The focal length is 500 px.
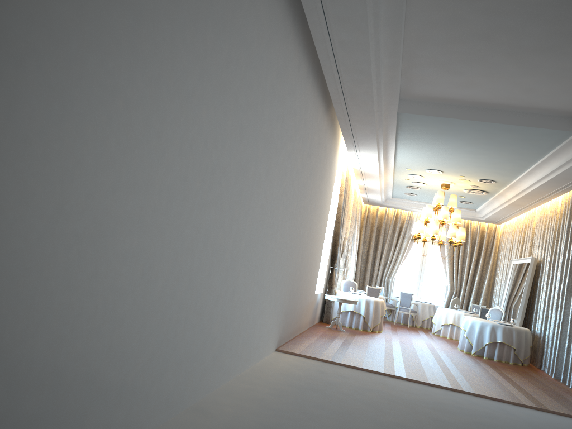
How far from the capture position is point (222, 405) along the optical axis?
462 cm

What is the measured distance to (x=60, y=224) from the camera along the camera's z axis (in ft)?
7.66

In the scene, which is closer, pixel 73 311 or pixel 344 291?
pixel 73 311

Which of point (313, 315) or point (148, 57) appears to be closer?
point (148, 57)

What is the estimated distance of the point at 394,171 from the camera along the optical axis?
534 inches

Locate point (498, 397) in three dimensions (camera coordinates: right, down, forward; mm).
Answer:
(3098, 2666, 7220)

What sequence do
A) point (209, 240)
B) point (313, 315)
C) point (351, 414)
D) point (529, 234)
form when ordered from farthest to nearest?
point (529, 234) > point (313, 315) > point (351, 414) > point (209, 240)

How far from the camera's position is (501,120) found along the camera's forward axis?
27.5ft

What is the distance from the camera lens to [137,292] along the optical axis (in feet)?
10.4

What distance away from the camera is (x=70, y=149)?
2314 mm

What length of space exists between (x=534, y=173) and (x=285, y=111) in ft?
23.9

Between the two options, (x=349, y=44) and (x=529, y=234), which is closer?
(x=349, y=44)

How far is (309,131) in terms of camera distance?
25.4 feet

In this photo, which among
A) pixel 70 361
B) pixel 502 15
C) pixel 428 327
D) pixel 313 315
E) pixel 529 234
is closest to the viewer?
pixel 70 361

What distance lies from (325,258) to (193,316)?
8.70 m

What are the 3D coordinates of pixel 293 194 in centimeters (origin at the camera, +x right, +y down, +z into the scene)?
(11, -29, 730)

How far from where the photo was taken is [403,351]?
10.3 meters

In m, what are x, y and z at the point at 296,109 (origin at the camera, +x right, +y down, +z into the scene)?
(0.14, -1.40, 6.62)

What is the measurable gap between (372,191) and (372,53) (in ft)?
32.5

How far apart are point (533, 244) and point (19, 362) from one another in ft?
45.9

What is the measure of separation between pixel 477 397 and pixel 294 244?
349cm

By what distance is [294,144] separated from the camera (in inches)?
270

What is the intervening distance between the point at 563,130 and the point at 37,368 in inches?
333
